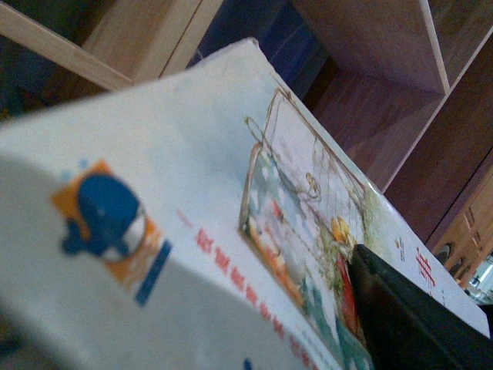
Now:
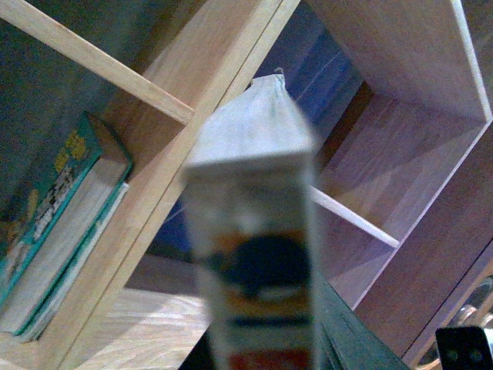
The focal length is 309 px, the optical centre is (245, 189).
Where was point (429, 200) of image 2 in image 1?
[391, 174]
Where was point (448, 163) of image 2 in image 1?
[409, 136]
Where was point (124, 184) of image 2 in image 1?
hidden
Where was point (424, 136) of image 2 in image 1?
[387, 111]
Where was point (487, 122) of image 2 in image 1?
[445, 94]
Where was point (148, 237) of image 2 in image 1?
hidden
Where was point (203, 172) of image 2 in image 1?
moved
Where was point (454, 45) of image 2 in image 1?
[414, 14]
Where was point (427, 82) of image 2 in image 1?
[389, 55]
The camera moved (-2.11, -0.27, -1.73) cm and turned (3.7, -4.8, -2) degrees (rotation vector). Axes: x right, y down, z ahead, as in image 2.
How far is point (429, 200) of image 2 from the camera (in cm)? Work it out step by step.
Match in image 1: (391, 174)
Lens distortion: small
With the camera's turn undone = (391, 174) rotated by (-3.7, 4.8, 2) degrees = (424, 200)
Shift in x = 424 - 429 = -5 px, too small to triangulate
Depth by eye ≈ 65.5 cm
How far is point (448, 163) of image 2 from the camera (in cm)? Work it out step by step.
Match in image 1: (409, 136)
Lens distortion: small
With the camera's turn undone = (409, 136) rotated by (-3.7, 4.8, 2) degrees = (444, 161)
Shift in x = 444 - 448 = -4 px, too small to triangulate
Depth by eye ≈ 65.7 cm
